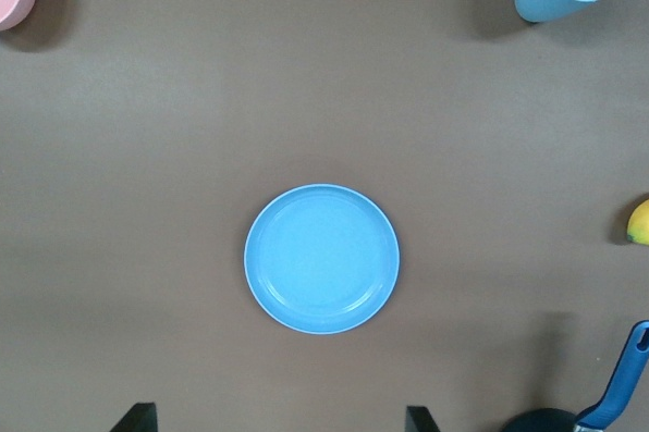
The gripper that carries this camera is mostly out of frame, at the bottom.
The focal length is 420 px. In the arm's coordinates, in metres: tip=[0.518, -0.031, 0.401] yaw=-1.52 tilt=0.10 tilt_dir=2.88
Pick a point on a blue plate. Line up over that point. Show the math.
Blue plate: pixel (321, 247)
Going straight down, the gripper lands at: (311, 243)
Offset right in the image ≈ 0.014 m
Offset up in the image ≈ -0.006 m
Image right, in the arm's axes = (cos(yaw), sin(yaw)) = (cos(-1.52), sin(-1.52)) = (0.051, -0.999)
Image up, in the arm's axes = (-sin(yaw), cos(yaw)) = (0.999, 0.051)
Move = offset right × image right + offset up × image up = 0.014 × (0.051, -0.999) + (-0.006) × (0.999, 0.051) = (-0.005, -0.014) m
New position = tip + move = (0.518, -0.031) + (-0.005, -0.014) = (0.513, -0.045) m
Length of the move = √((-0.005)² + (-0.014)²) = 0.015 m
Already lined up (within 0.02 m)? 0.015 < 0.02, so yes
